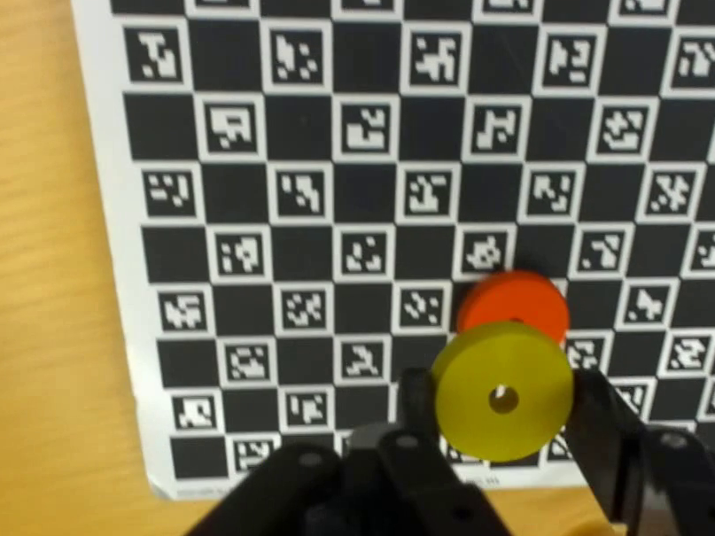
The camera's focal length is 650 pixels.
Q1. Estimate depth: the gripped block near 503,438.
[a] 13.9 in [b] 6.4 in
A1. [b]

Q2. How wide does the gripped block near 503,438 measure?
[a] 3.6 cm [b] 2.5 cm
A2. [a]

